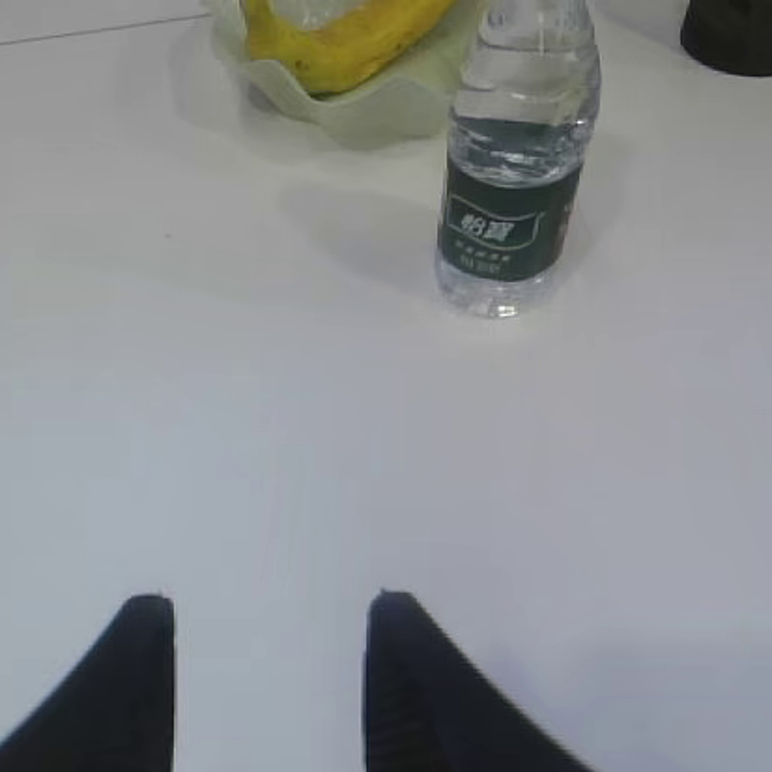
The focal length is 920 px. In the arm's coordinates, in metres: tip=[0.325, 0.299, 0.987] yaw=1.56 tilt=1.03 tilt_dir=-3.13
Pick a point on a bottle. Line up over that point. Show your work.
Bottle: at (526, 103)
Going straight down, the gripper lands: below the image
Error right in the image ≈ 0.099 m
Error up in the image ≈ 0.279 m
Image right, in the arm's axes = (cos(yaw), sin(yaw)) = (cos(1.56), sin(1.56)) = (0.011, 1.000)
Image up, in the arm's axes = (-sin(yaw), cos(yaw)) = (-1.000, 0.011)
Move = error right × image right + error up × image up = 0.099 × (0.011, 1.000) + 0.279 × (-1.000, 0.011) = (-0.278, 0.102) m
Target = tip + move = (0.325, 0.299) + (-0.278, 0.102) = (0.047, 0.401) m
Distance to move = √((-0.278)² + 0.102²) = 0.296 m
Lined up to begin with (within 0.02 m)? 0.296 ≥ 0.02, so no
